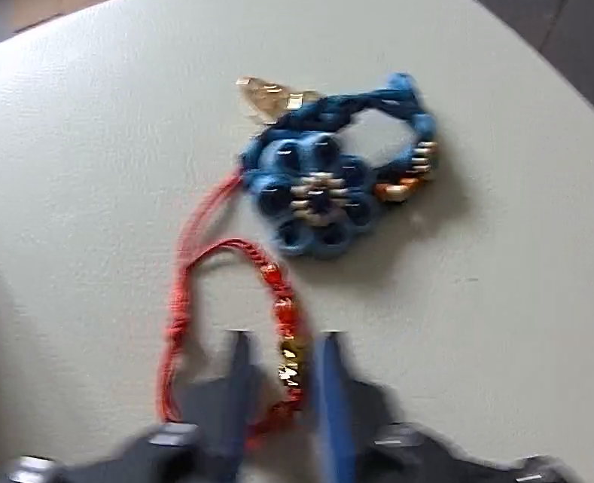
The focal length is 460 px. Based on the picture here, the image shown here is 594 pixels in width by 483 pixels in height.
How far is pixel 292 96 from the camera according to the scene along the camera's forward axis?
0.16 metres

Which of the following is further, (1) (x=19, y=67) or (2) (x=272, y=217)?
(1) (x=19, y=67)

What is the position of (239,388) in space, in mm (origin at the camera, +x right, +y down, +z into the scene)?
(-12, 32, 96)

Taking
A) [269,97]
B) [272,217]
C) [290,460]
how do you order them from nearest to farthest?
1. [290,460]
2. [272,217]
3. [269,97]

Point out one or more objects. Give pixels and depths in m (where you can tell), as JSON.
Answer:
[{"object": "pale table", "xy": [99, 124], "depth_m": 0.160}, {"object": "blue flower bracelet", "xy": [329, 184]}, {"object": "red cord bracelet", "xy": [239, 328]}]

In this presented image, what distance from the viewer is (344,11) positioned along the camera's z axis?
0.20 meters

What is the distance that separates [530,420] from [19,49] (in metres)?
0.26

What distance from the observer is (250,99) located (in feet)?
0.52

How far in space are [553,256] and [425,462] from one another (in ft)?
0.34

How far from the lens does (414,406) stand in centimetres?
12.1

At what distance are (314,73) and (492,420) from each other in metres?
0.14

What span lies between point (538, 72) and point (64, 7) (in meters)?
1.06

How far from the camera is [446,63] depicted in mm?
187

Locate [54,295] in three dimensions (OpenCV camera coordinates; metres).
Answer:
(-0.074, 0.017, 0.128)

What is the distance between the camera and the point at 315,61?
0.18 m

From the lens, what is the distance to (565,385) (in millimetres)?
124

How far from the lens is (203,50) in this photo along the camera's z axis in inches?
7.18

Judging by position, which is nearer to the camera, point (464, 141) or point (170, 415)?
point (170, 415)
